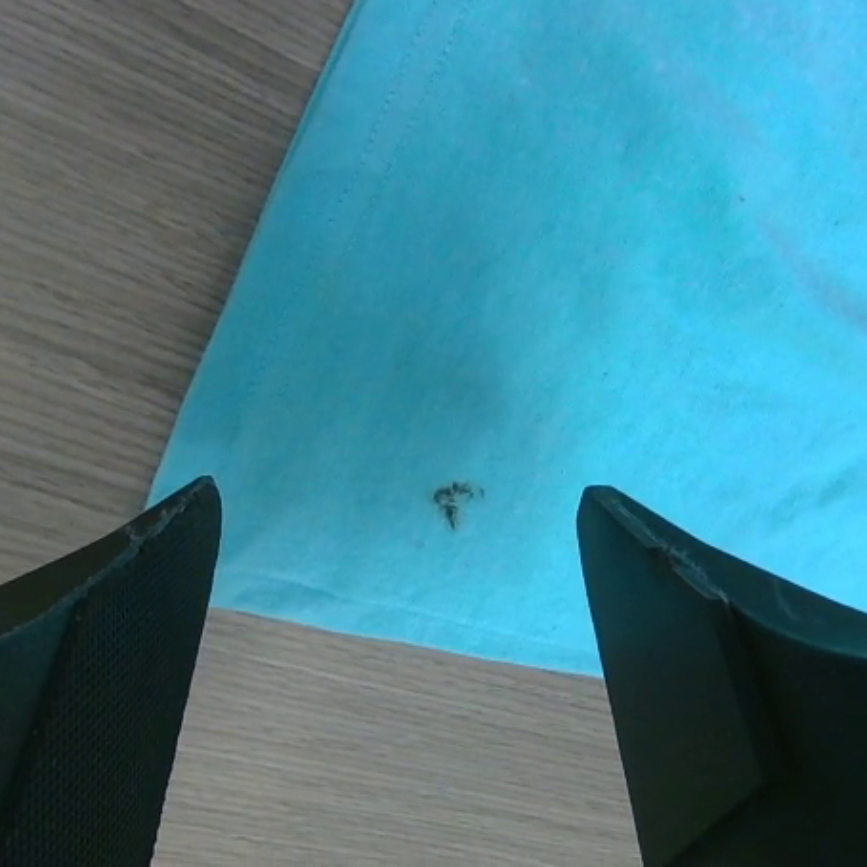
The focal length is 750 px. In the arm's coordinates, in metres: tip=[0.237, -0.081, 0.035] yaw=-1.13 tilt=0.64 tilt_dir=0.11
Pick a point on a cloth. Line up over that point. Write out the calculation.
Cloth: pixel (663, 226)
Spot straight below the gripper: (379, 463)
Error right in the image: about 0.066 m
Error up in the image: about 0.053 m
Image right, in the arm's axes = (cos(yaw), sin(yaw)) = (cos(-1.13), sin(-1.13)) = (0.427, -0.904)
Image up, in the arm's axes = (-sin(yaw), cos(yaw)) = (0.904, 0.427)
Move = error right * image right + error up * image up = 0.066 * (0.427, -0.904) + 0.053 * (0.904, 0.427) = (0.076, -0.037) m
Goal = tip + move = (0.237, -0.081) + (0.076, -0.037) = (0.313, -0.118) m
Length of the move = sqrt(0.076^2 + (-0.037)^2) = 0.085 m
Lined up already (within 0.02 m)? 0.085 >= 0.02, so no
